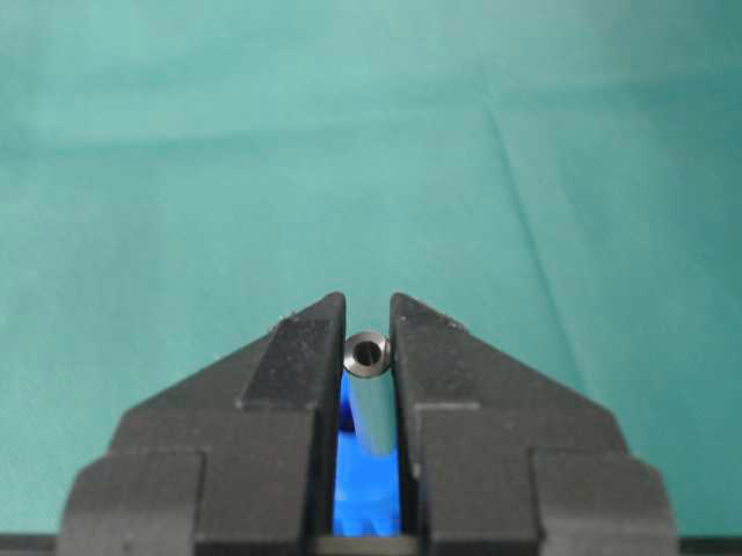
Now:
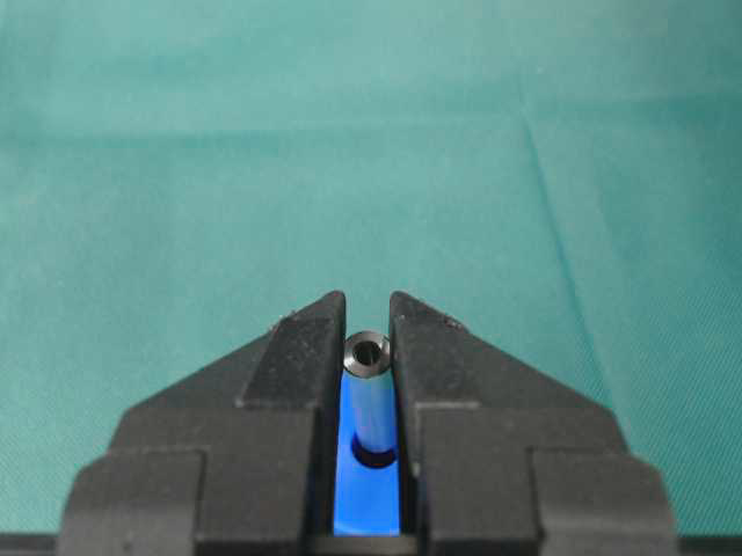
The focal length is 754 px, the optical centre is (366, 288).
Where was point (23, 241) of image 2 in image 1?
[19, 247]
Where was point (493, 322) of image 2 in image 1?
[467, 305]
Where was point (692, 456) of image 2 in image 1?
[657, 421]
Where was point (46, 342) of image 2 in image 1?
[45, 341]
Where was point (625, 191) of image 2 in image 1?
[589, 176]
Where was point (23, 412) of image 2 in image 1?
[26, 408]
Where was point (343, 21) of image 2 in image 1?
[316, 24]
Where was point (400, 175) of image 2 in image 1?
[375, 170]
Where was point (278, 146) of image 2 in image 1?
[258, 147]
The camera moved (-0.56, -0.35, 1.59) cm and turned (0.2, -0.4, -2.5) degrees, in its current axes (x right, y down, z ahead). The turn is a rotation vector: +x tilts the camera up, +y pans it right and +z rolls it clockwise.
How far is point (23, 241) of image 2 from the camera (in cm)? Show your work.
Same point in image 1: (19, 247)
Lens distortion: small
Without the rotation = (19, 247) rotated by (-0.2, 0.4, 2.5) degrees = (27, 235)
Shift in y = 235 - 241 = -6 px, too small to triangulate
Depth by eye ≈ 29.3 cm
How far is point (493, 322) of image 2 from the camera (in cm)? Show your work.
Same point in image 1: (467, 305)
Lens distortion: small
Without the rotation = (467, 305) rotated by (-0.2, 0.4, 2.5) degrees = (471, 312)
Shift in x = 471 - 493 = -22 px
Pixels from centre = 471 - 366 = 105 px
Depth = (focal length · move right - pixels from centre · move ahead) / shift = (754 · (-0.56) - 105 · 1.59) / (-22) = (-422.24 - 166.95) / (-22) = -589.19 / (-22) = 26.8 cm
